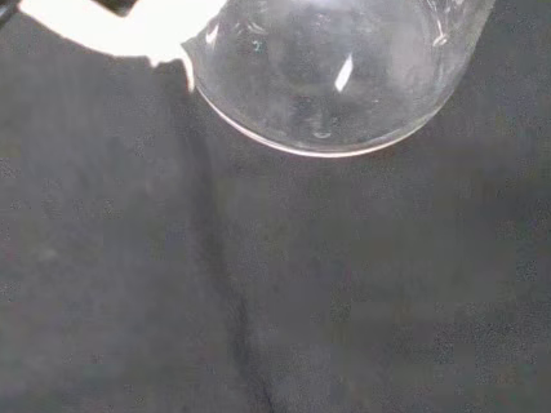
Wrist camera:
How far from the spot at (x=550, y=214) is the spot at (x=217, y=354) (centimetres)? 9.6
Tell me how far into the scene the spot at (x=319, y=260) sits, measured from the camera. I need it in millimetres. 197
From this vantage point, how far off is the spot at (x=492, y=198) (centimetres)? 21.2
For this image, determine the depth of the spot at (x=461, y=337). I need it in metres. 0.190
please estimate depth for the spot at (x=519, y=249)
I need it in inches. 8.0
